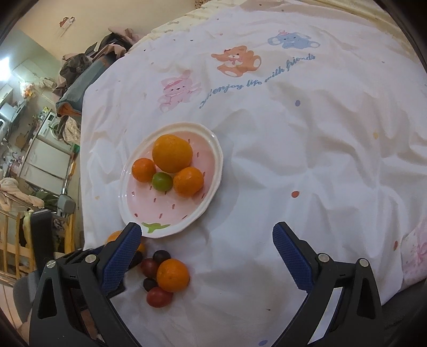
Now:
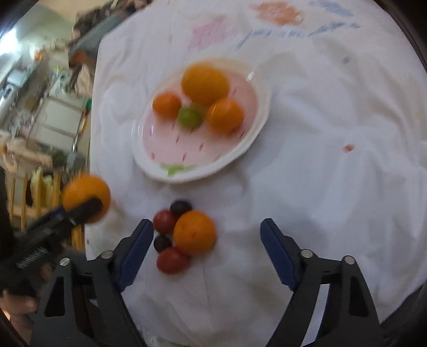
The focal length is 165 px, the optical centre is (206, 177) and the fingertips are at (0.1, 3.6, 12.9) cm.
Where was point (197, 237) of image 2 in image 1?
[174, 280]
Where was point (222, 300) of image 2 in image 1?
[202, 325]
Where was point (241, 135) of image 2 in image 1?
[203, 196]
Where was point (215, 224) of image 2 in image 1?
[188, 268]
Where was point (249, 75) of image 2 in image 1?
[208, 138]
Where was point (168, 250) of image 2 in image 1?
[155, 289]
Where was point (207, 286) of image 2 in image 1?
[188, 315]
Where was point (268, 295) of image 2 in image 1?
[236, 319]
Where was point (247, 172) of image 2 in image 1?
[208, 227]
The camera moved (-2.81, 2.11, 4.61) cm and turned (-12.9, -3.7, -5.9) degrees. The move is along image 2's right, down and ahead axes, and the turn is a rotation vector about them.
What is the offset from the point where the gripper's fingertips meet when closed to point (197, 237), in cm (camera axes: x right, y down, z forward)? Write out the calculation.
Same point in image 1: (174, 280)
Lens distortion: too large to triangulate
Depth by eye ≈ 14.1 cm
Right of the camera ≈ -0.8 cm
Down from the camera ≈ 5.4 cm
Offset = (right, down, depth) - fingertips = (-0.8, 5.4, 14.1) - (0.1, 3.6, 12.9) = (-0.9, 1.8, 1.2) cm
Would closing now pinch that exact spot? no
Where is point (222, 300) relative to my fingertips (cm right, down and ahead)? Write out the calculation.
Same point in image 1: (202, 325)
Lens distortion: too large to triangulate
Depth by eye ≈ 12.9 cm
Right of the camera ≈ 1.5 cm
Down from the camera ≈ 12.2 cm
Offset = (right, down, depth) - fingertips = (1.5, 12.2, 12.9) - (0.1, 3.6, 12.9) = (1.4, 8.6, 0.0) cm
Would closing now pinch that exact spot? no
